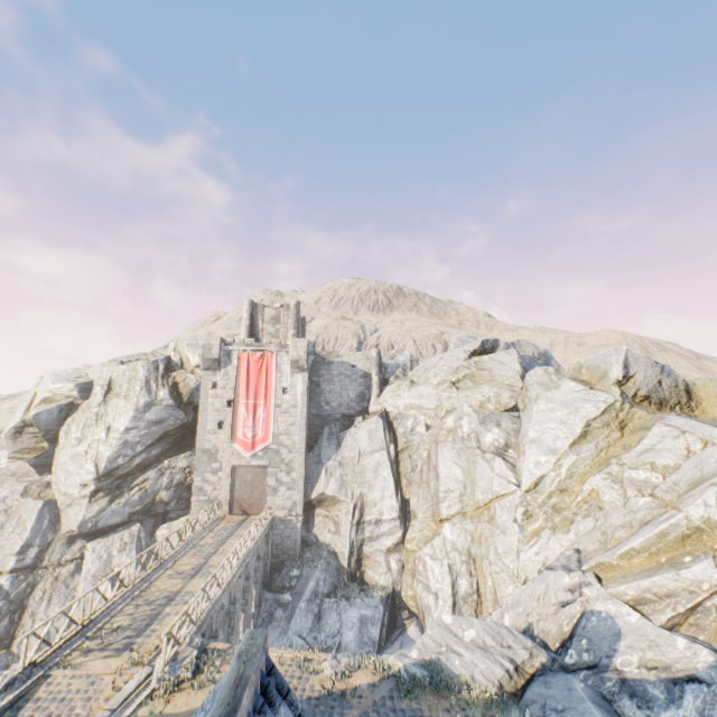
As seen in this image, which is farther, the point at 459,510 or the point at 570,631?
the point at 459,510

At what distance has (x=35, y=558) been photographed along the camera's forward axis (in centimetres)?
2675

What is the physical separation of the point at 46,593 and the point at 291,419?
68.4ft

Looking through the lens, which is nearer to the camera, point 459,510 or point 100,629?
point 100,629

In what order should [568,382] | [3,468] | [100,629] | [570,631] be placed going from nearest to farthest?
[570,631], [100,629], [568,382], [3,468]

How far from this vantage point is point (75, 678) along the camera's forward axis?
11156 millimetres

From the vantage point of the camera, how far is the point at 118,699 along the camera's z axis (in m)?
10.2

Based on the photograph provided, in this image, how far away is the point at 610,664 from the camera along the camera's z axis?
10.4 meters

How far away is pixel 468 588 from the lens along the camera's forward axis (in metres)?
19.8

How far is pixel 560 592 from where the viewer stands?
14.0 meters

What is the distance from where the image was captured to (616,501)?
56.5 ft

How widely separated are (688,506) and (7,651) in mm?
38120

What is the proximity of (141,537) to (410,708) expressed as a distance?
2642cm

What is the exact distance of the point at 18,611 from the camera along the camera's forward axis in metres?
24.5

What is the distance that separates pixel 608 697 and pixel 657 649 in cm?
194

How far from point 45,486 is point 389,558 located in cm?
2990

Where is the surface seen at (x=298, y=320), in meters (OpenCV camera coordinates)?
(-6.19, -3.87, 37.00)

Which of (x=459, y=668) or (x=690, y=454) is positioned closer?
(x=459, y=668)

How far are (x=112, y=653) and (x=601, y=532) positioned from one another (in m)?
19.8

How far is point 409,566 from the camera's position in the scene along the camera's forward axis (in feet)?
80.7

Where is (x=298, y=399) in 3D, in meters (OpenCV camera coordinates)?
(-5.16, 3.52, 30.89)

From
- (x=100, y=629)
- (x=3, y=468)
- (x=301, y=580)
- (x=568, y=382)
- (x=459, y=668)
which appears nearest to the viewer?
(x=459, y=668)

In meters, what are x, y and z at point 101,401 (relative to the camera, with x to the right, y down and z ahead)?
(-22.75, 3.82, 31.72)
